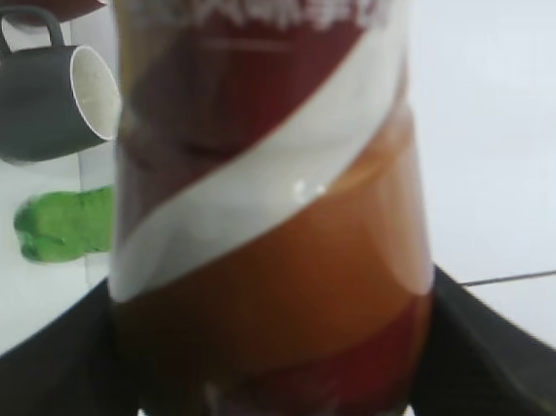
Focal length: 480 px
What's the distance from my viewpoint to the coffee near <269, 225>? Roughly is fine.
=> 3 inches
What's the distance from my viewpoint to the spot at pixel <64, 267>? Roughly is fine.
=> 18 inches
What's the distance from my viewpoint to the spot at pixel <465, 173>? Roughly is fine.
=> 19 inches
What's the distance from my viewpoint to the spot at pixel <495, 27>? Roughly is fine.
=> 19 inches
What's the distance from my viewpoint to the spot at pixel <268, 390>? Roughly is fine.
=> 3 inches
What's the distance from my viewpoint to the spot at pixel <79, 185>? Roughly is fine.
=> 20 inches
